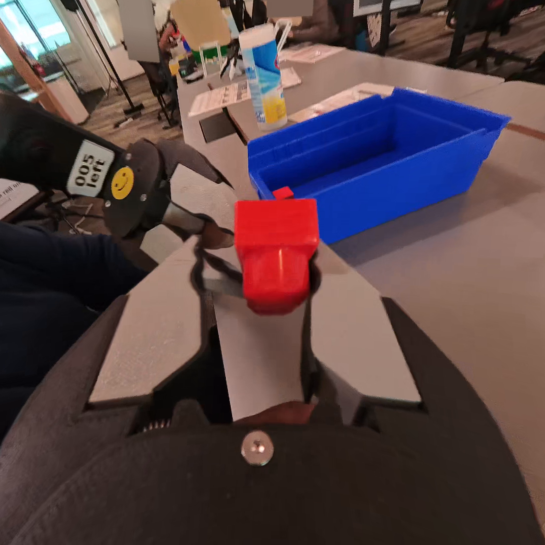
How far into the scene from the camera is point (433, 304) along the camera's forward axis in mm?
307

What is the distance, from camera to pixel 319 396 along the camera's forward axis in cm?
7.9

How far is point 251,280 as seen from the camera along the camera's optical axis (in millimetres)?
102

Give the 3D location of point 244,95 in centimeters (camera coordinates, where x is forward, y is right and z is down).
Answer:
(102.0, -11.2, -69.5)

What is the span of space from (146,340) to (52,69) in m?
7.017

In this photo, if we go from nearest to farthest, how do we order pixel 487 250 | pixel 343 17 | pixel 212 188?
pixel 212 188 < pixel 487 250 < pixel 343 17

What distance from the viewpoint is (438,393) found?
6.7 centimetres

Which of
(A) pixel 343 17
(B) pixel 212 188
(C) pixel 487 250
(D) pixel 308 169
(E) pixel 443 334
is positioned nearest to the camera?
(B) pixel 212 188

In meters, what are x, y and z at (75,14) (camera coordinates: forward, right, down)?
(4.375, -3.497, -4.579)

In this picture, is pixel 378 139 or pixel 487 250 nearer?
pixel 487 250

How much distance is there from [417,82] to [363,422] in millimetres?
935

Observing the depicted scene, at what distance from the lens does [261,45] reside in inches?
23.21

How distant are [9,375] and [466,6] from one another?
1337 millimetres

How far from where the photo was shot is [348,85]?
2.725 ft

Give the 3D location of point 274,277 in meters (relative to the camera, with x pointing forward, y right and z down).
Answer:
(0.100, 0.000, 0.002)

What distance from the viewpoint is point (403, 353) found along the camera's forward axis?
7.6cm

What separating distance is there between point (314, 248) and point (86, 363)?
0.260ft

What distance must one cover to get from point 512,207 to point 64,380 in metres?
0.495

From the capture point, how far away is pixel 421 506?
0.046 metres

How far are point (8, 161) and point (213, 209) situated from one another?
112 mm

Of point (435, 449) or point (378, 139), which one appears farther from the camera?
point (378, 139)

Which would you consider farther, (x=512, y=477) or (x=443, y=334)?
(x=443, y=334)

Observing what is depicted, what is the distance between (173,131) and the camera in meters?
3.354
